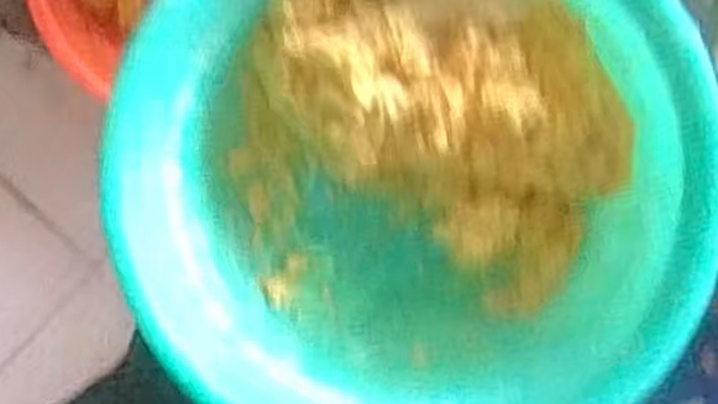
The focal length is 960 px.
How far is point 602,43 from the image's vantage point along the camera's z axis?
69.3cm

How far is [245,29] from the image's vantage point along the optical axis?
30.40 inches

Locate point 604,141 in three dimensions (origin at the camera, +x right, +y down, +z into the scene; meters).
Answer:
(0.181, -0.046, 0.726)

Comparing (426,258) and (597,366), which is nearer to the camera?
(597,366)

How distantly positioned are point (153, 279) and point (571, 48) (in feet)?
1.144

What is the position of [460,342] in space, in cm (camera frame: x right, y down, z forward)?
(8.3, 11.6, 81.1)

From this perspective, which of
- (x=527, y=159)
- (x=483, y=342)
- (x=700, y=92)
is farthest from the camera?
(x=483, y=342)

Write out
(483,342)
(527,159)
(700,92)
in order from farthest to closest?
(483,342)
(527,159)
(700,92)

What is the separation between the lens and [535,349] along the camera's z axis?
30.51 inches

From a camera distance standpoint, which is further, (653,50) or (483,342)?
(483,342)

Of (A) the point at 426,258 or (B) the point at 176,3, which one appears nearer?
(B) the point at 176,3

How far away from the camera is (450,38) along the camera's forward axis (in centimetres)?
71.5

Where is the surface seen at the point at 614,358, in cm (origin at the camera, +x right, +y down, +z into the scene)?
(17.9, 11.0, 69.9)

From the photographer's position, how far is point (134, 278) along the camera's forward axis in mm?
685

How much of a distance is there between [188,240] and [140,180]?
0.073 meters

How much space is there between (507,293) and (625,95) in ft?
0.637

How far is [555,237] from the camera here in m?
0.788

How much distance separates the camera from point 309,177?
2.738ft

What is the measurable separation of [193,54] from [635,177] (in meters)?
0.344

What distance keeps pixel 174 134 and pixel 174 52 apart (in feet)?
0.218

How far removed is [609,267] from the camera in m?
0.737

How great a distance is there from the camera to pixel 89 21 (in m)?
1.137

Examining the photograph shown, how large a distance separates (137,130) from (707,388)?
0.513 m
